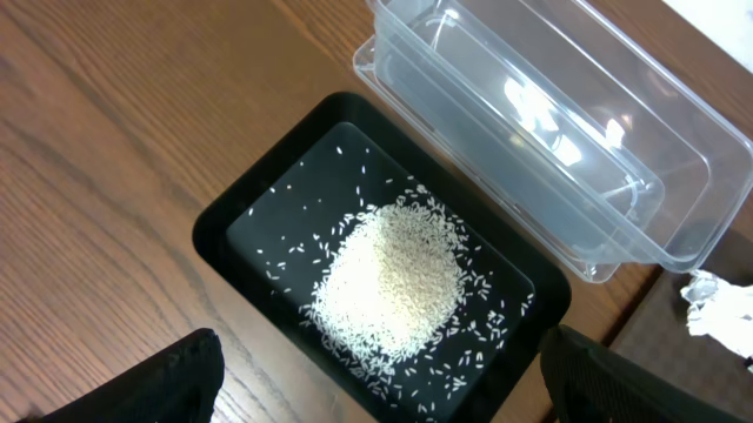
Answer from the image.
Seen from the wrist camera, the white tissue at [720, 310] is offset from the fingertips by 31 cm right.
To center on the black tray at [299, 212], the arm must translate left.
Along where the gripper points, the separation between its tips and the black tray at [299, 212] is 24 cm.
